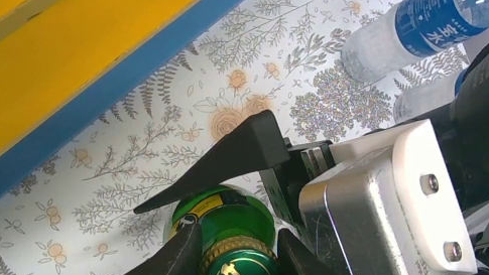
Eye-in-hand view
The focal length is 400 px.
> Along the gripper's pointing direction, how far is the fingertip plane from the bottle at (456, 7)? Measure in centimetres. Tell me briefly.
24.9 centimeters from the fingertips.
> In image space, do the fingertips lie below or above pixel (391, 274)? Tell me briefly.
In the image, the fingertips are above pixel (391, 274).
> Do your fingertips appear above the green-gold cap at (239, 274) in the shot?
Yep.
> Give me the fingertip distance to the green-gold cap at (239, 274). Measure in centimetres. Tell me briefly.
Looks like 2.8 centimeters.
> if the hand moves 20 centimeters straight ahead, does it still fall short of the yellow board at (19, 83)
nope
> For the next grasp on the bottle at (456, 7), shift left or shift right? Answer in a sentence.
I'm going with right.
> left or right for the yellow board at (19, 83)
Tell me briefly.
Going by the photo, left.
